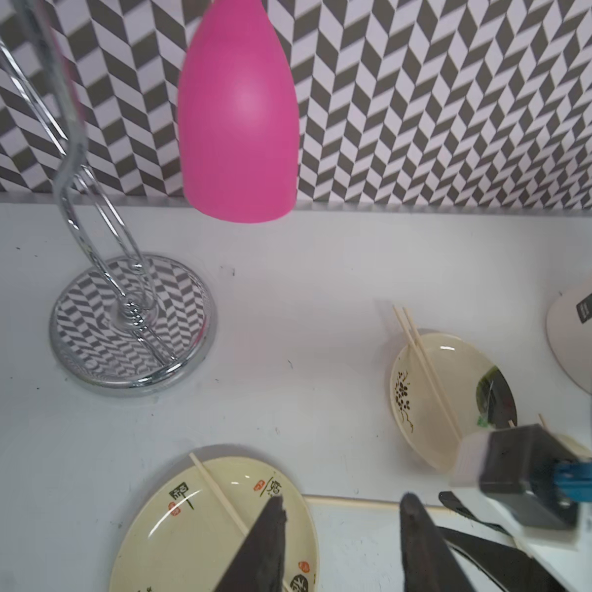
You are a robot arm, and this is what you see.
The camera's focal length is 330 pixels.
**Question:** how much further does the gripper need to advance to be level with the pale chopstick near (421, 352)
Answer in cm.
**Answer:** ~28.4cm

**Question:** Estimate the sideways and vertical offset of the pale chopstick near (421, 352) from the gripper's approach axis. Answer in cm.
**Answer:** right 11.6cm, down 13.0cm

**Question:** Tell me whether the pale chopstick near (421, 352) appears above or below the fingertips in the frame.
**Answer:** above

